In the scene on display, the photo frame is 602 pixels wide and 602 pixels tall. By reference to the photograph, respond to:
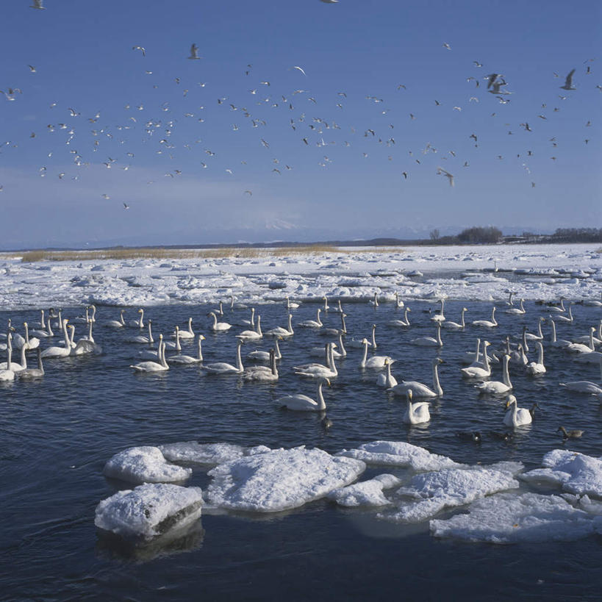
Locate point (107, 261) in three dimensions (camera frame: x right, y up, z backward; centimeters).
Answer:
(-2108, 433, -6775)

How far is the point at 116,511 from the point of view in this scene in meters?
7.93

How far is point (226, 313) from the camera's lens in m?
28.5

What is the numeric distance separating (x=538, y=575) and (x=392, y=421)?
5.72 metres

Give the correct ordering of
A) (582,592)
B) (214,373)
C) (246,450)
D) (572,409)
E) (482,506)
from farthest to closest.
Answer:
(214,373) → (572,409) → (246,450) → (482,506) → (582,592)

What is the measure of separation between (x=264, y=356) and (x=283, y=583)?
1157 cm

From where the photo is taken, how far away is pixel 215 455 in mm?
10602

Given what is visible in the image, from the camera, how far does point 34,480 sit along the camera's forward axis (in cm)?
965

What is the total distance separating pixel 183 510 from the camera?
26.5 feet

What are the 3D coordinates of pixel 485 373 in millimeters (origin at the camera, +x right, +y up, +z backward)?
(4690, -1850, -15797)

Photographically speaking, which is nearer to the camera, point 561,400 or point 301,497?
point 301,497

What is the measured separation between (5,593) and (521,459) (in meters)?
7.81

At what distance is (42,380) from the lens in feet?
53.7

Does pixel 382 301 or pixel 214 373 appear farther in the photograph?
pixel 382 301

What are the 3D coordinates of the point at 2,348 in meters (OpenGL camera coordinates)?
(-9.27, -1.46, -19.30)

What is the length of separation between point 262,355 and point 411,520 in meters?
10.5

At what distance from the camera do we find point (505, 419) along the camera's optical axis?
39.5 ft

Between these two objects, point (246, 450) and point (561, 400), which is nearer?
point (246, 450)

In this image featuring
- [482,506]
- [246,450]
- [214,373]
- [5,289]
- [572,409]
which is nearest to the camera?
[482,506]

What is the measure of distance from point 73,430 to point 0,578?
5280mm

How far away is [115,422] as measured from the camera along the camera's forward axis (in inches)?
499

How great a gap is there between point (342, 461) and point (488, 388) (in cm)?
555

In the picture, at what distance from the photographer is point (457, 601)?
6578 millimetres
